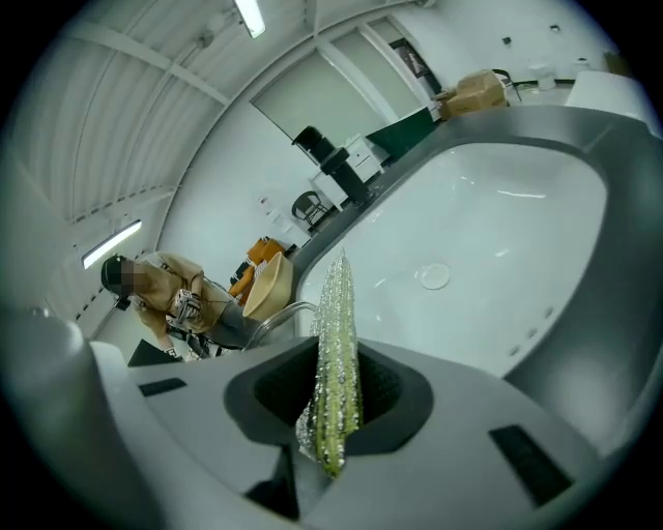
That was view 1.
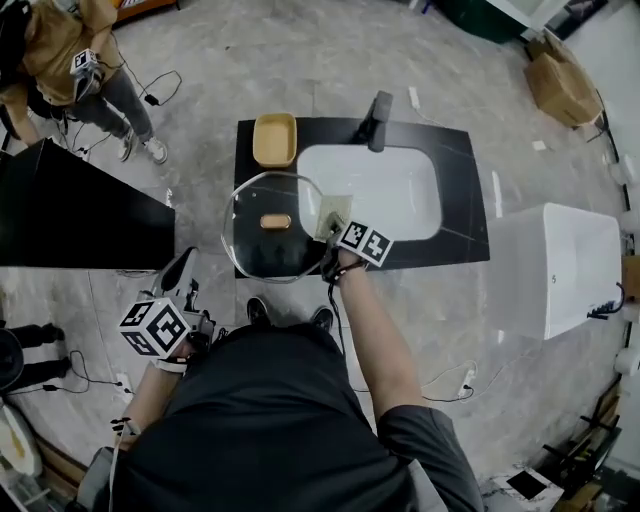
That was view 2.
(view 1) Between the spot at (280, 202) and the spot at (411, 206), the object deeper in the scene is the spot at (280, 202).
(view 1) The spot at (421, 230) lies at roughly 1 ft from the camera.
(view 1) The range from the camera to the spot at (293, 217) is 10 ft.
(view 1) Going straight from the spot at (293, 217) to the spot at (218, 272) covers 8 ft.
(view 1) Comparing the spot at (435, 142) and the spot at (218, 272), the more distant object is the spot at (218, 272).
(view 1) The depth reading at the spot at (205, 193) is 8 ft.
